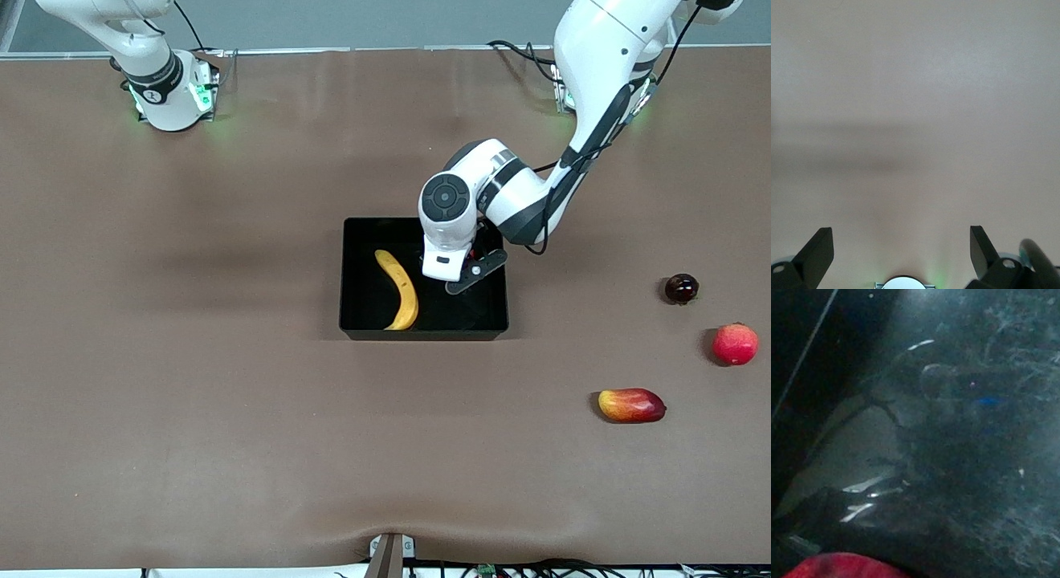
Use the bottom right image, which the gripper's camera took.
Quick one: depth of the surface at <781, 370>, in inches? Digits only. 7.0
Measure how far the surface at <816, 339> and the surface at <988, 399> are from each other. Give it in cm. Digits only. 6.9
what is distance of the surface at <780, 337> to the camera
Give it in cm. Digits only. 16.5
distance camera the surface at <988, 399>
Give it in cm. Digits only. 17.6
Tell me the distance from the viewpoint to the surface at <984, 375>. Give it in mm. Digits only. 175
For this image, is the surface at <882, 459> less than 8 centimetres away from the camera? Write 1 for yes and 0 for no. 0
